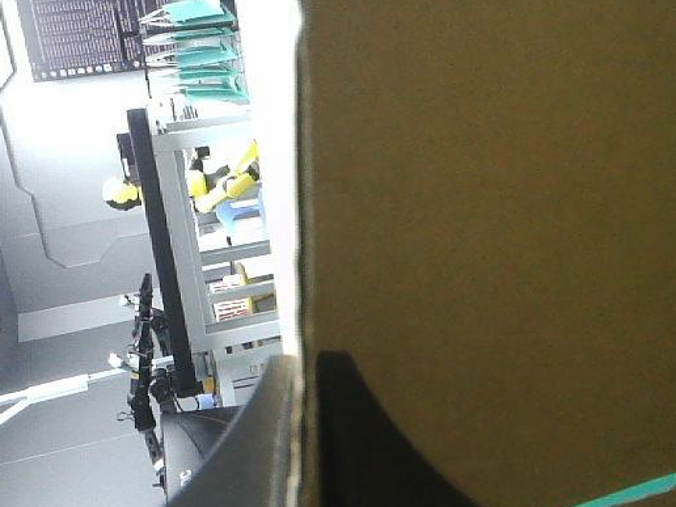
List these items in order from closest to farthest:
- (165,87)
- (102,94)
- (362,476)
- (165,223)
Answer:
(362,476)
(165,223)
(165,87)
(102,94)

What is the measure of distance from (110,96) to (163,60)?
5.376ft

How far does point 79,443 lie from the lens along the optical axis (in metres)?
3.735

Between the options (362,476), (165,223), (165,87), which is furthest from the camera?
(165,87)

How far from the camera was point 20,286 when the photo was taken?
497.5cm

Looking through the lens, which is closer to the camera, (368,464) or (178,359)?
(368,464)

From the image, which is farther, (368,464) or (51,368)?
(51,368)

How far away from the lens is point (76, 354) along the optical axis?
484.1 cm

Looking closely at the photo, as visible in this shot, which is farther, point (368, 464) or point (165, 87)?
point (165, 87)

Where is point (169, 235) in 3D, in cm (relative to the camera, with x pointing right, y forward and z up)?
(-46.7, 177.5, 5.1)

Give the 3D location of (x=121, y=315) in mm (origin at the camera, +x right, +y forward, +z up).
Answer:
(-1750, 5179, -498)

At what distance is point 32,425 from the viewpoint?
3871 mm

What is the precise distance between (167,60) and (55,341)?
2619 millimetres

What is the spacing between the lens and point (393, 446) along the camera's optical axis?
8.6 cm

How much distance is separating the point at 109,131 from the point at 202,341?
3543 mm

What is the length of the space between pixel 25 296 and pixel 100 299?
0.555m

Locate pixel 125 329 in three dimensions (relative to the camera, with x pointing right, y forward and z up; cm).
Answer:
(-171.1, 516.3, -61.2)

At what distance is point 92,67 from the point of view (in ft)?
15.701

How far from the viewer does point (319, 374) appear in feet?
0.352

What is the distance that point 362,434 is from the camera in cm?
8.8

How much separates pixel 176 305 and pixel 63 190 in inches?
140.40

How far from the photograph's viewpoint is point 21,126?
4.719m

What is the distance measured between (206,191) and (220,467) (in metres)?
3.530
